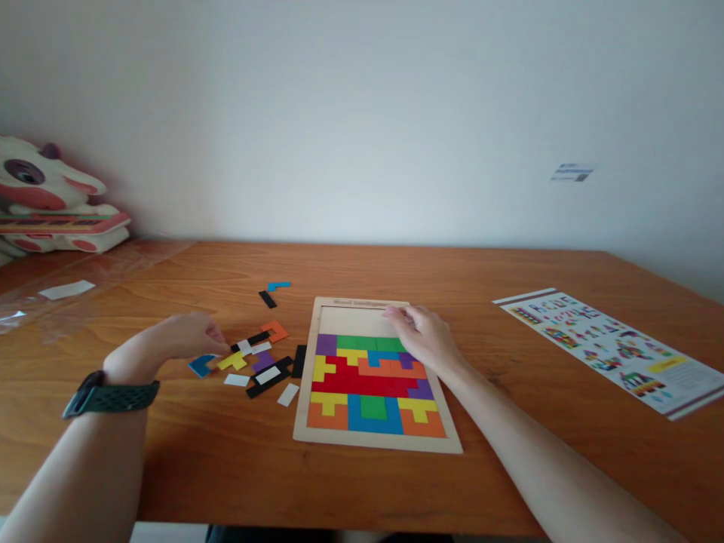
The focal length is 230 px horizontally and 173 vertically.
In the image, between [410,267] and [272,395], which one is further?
[410,267]

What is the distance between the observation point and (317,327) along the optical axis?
381mm

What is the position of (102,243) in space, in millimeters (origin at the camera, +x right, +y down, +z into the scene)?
(-655, -93, 488)

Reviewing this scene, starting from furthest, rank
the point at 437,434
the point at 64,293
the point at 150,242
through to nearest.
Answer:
the point at 150,242
the point at 64,293
the point at 437,434

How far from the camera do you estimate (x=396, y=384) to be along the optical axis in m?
0.319

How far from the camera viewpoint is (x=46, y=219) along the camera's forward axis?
0.443 meters

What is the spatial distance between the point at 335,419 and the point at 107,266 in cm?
65.5

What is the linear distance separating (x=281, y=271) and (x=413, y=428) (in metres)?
0.413

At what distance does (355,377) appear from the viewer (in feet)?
1.035

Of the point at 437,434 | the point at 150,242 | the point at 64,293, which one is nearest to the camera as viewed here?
the point at 437,434

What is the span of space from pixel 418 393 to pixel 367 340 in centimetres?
10.6

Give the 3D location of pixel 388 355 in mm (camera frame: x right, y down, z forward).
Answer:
(36, 164, 356)

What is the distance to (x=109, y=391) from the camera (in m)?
0.166

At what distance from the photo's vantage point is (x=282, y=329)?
1.211 feet

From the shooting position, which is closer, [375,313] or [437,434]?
[437,434]

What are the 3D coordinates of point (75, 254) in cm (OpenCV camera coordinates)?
(-75.6, -6.1, 49.5)

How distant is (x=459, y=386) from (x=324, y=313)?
0.738 ft

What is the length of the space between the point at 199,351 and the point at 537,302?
61.1 cm

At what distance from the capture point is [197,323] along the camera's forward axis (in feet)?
0.872

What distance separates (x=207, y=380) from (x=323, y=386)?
0.506 feet

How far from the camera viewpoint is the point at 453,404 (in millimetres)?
308

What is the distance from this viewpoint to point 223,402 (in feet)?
0.845
